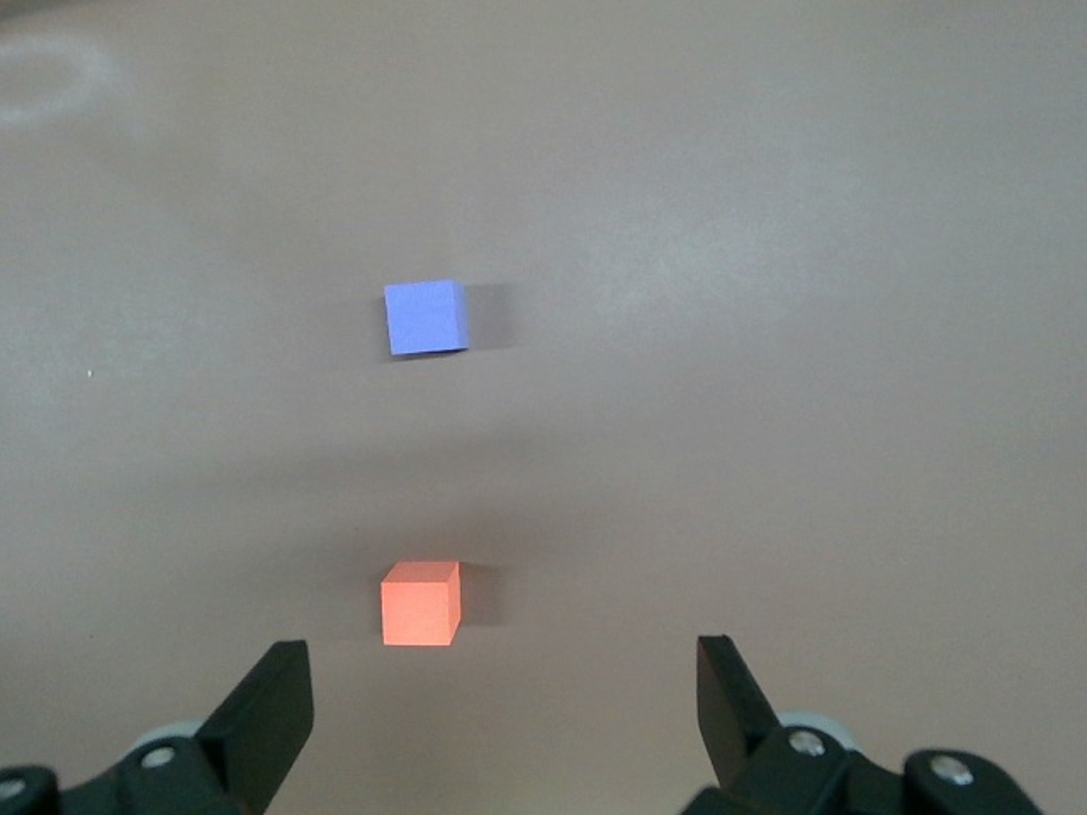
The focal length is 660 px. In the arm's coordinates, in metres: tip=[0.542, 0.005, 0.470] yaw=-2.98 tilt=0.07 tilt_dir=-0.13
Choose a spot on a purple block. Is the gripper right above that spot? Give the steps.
Purple block: pixel (423, 320)
Spot straight below the gripper: (562, 424)
Error right in the picture ≈ -0.116 m
Error up in the picture ≈ 0.098 m
Picture right, in the arm's axes = (cos(yaw), sin(yaw)) = (cos(-2.98), sin(-2.98)) = (-0.987, -0.161)
Picture up, in the arm's axes = (-sin(yaw), cos(yaw)) = (0.161, -0.987)
Move = error right × picture right + error up × picture up = -0.116 × (-0.987, -0.161) + 0.098 × (0.161, -0.987) = (0.130, -0.078) m
Target = tip + move = (0.542, 0.005) + (0.130, -0.078) = (0.672, -0.073) m
Distance to move = √(0.130² + (-0.078)²) = 0.152 m
Lined up (within 0.02 m)? 0.152 ≥ 0.02, so no
